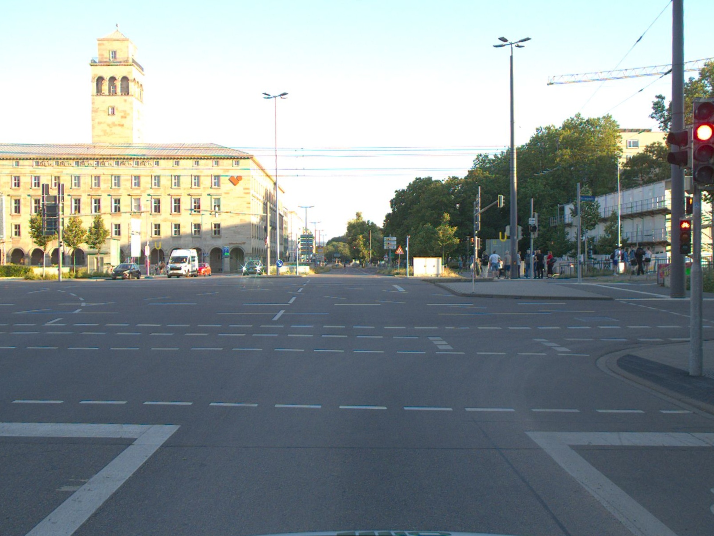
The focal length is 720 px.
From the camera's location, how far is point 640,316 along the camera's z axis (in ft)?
60.6

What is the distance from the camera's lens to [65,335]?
46.2ft

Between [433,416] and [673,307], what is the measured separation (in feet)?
51.5

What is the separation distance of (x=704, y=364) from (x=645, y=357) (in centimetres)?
109

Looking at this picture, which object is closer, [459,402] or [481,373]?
[459,402]

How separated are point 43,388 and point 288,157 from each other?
101ft

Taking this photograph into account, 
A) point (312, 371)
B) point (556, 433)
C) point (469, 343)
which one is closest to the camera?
point (556, 433)

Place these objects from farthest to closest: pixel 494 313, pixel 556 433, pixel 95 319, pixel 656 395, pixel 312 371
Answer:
pixel 494 313
pixel 95 319
pixel 312 371
pixel 656 395
pixel 556 433

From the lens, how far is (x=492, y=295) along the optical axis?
25.5 m

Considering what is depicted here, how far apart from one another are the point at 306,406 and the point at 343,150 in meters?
29.1

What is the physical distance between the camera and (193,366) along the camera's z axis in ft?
34.2

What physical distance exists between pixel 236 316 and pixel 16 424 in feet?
38.2

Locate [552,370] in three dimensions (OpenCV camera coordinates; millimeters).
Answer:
(2849, 1420, 10529)

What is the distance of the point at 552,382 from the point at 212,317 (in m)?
10.8

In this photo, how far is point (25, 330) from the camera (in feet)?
50.3

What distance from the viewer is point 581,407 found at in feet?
26.1

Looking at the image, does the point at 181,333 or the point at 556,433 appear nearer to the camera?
the point at 556,433

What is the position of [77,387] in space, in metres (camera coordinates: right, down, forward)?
(-3.37, 1.37, 8.69)

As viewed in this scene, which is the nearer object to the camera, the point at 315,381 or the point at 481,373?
the point at 315,381

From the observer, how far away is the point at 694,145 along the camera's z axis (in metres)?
10.1

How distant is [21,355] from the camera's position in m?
11.4

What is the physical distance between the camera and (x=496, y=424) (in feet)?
23.3

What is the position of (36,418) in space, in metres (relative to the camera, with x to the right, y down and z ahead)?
(-3.07, 1.37, 6.92)
